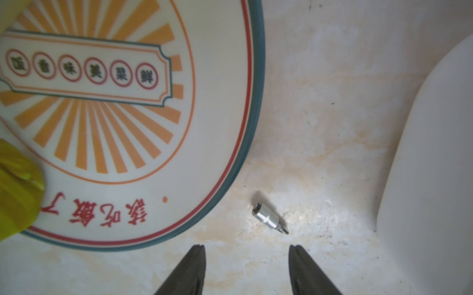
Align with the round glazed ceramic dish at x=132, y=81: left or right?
Left
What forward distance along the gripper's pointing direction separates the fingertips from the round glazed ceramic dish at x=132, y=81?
3.8 centimeters
